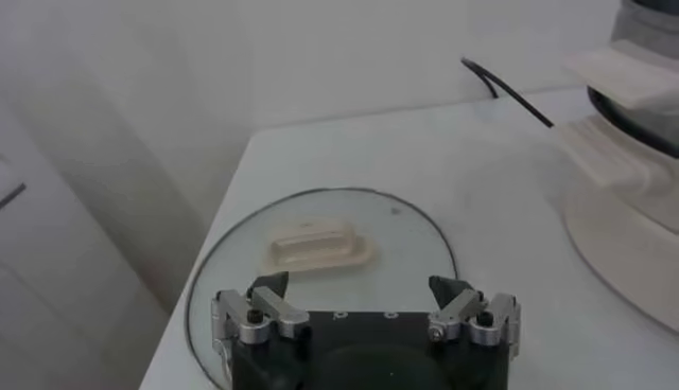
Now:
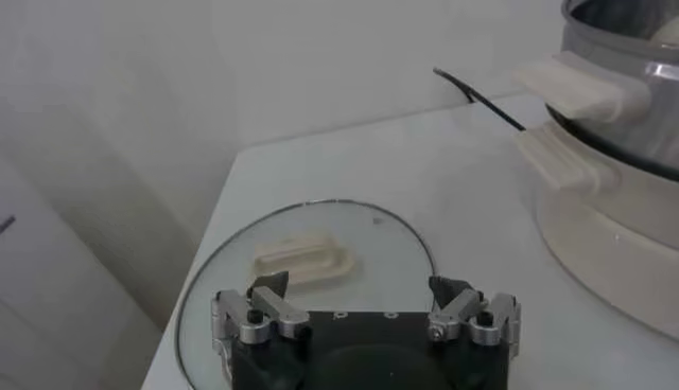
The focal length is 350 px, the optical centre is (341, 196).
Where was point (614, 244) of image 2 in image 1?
[657, 249]
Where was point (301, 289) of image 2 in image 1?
[318, 275]
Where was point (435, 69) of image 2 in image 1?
[463, 60]
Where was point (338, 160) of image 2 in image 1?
[357, 147]
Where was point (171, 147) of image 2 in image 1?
[185, 125]
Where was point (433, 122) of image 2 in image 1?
[455, 114]
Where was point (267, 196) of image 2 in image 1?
[282, 180]
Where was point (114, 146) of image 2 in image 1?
[127, 120]
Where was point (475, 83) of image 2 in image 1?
[501, 76]
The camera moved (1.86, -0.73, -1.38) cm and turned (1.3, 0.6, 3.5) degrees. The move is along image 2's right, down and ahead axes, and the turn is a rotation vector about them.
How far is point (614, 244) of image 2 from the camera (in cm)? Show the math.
Same point in image 1: (657, 249)
Lens distortion: small
Corrected for the turn = (657, 249) rotated by (-1.3, -0.6, -3.5) degrees = (654, 237)
Parallax in x = 654 - 614 = 40 px
Pixels from centre = 654 - 341 = 313 px
Depth = (focal length * move right - pixels from centre * move ahead) / parallax = (350 * 1.86 - 313 * (-1.38)) / 40 = (651 - (-431.94)) / 40 = 1082.94 / 40 = 27.1 cm
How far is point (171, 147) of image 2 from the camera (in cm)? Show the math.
Same point in image 1: (185, 125)
Lens distortion: small
Corrected for the turn = (185, 125) rotated by (-1.3, -0.6, -3.5) degrees = (177, 143)
Parallax in x = 177 - 171 = 6 px, too small to triangulate
Depth ≈ 66.3 cm
